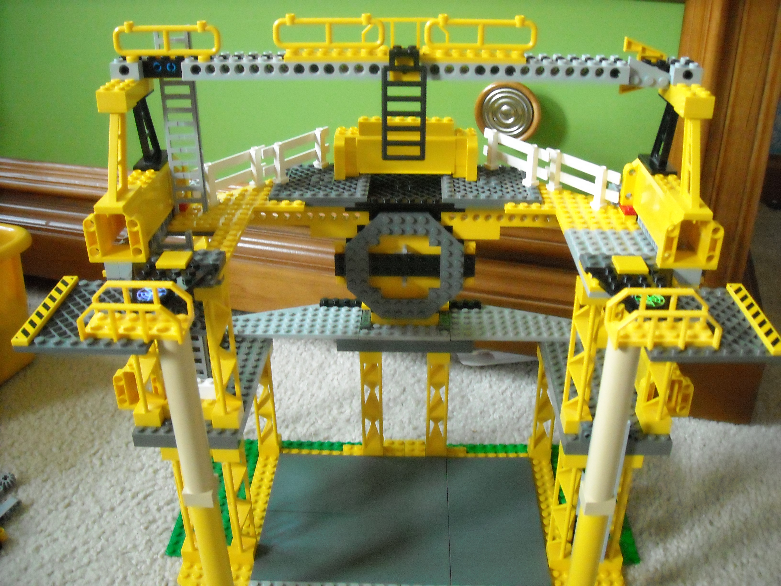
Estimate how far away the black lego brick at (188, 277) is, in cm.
43.7
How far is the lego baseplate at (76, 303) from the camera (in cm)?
40.3
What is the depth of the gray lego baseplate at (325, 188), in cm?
53.9
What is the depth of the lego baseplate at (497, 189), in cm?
53.6
